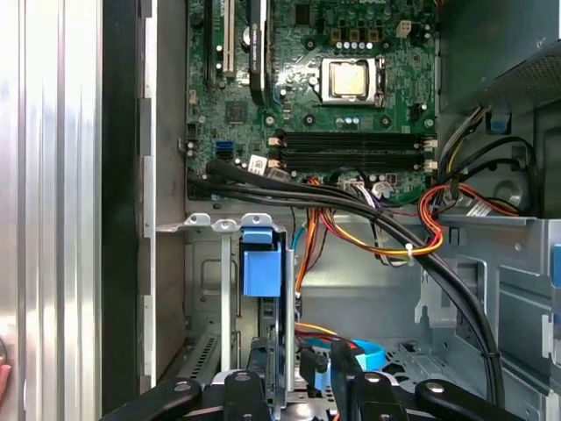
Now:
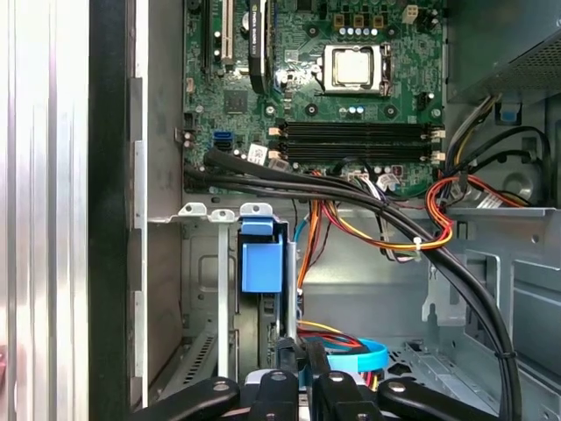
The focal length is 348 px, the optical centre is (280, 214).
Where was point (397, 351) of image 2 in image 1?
[392, 351]
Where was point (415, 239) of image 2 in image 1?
[407, 246]
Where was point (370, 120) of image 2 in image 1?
[365, 130]
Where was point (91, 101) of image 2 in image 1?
[104, 120]
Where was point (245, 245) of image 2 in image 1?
[247, 252]
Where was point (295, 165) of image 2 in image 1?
[294, 173]
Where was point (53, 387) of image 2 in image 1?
[61, 386]
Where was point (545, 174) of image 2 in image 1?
[532, 183]
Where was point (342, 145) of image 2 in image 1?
[338, 154]
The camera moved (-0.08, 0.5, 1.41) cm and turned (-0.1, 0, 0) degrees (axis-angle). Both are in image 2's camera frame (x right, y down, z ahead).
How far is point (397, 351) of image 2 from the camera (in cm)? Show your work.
Same point in image 1: (392, 351)
Lens distortion: small
Corrected for the turn = (392, 351) rotated by (0.1, 0, 0) degrees = (392, 350)
Parallax in x = 392 - 397 = -5 px, too small to triangulate
Estimated depth ~ 33.2 cm
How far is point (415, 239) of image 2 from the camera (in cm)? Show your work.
Same point in image 1: (407, 246)
Lens distortion: small
Corrected for the turn = (407, 246) rotated by (0.1, 0, 0) degrees = (407, 245)
Parallax in x = 407 - 415 = -8 px, too small to triangulate
Estimated depth ~ 24.3 cm
